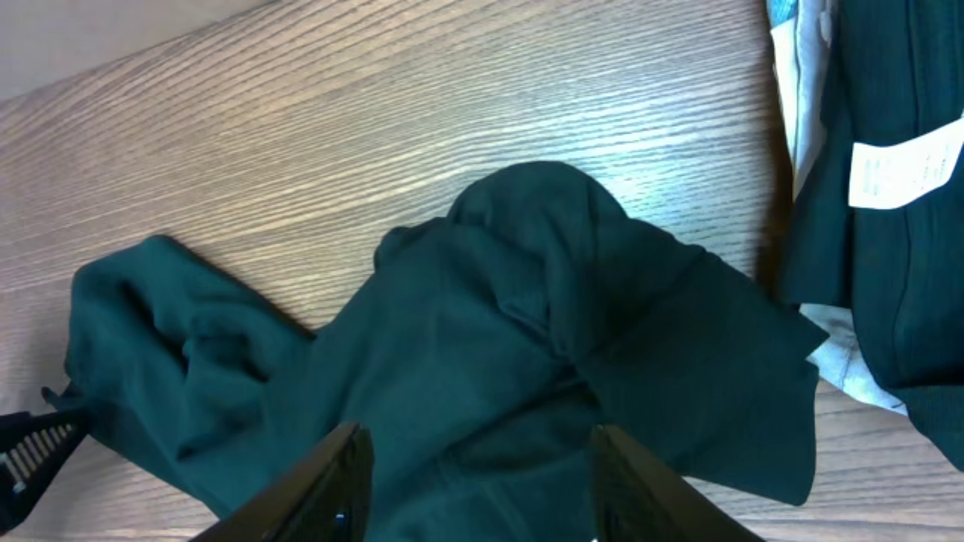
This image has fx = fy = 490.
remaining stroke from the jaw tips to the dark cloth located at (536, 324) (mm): 159
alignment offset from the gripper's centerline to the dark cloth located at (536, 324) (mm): right: 31 and down: 68
